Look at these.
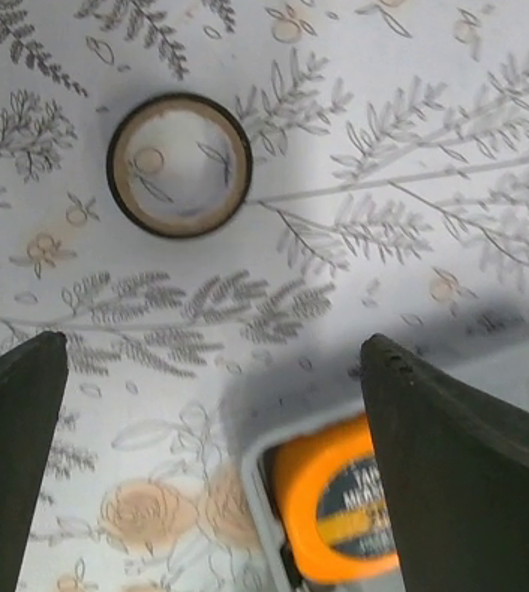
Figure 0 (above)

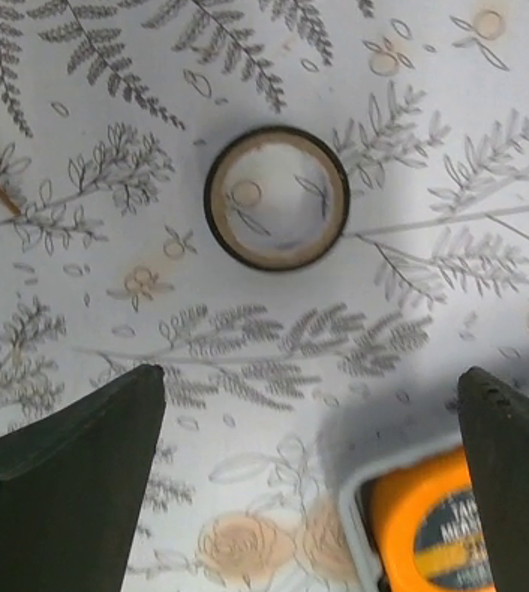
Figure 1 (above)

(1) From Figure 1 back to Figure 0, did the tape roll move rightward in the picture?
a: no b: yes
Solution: a: no
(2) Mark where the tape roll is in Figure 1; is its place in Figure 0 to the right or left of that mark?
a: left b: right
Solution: a: left
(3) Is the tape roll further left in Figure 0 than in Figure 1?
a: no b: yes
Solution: b: yes
